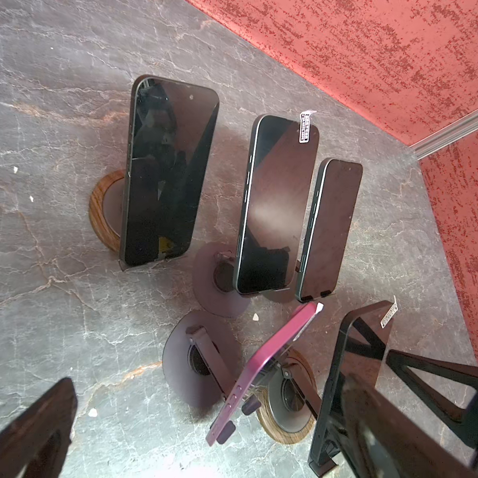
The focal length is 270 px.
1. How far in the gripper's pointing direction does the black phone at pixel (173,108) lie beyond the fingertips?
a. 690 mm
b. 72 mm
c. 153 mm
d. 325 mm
c.
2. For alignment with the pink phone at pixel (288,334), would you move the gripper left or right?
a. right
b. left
a.
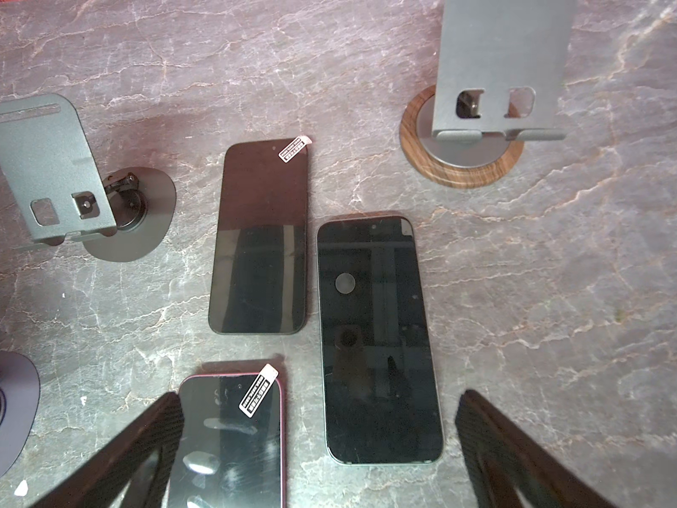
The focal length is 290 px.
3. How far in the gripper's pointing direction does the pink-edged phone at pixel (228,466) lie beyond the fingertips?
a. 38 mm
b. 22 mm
a.
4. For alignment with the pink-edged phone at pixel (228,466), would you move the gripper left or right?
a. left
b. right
a.
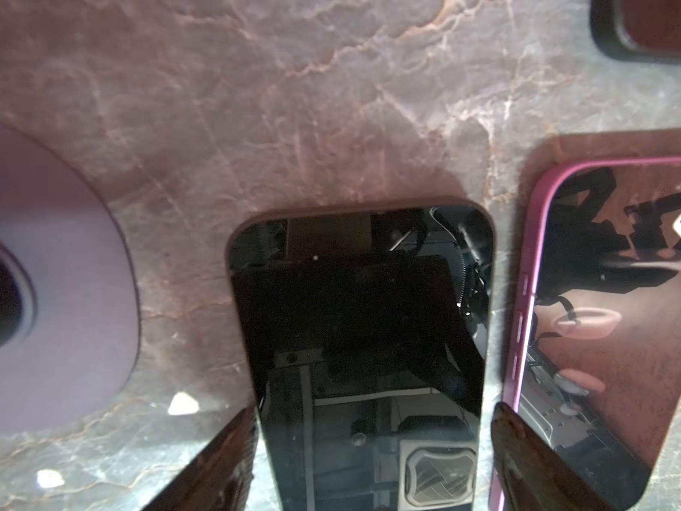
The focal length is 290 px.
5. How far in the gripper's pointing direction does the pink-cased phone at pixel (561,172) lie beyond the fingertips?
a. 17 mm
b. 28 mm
a.
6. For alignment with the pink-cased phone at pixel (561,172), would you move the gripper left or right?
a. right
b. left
a.
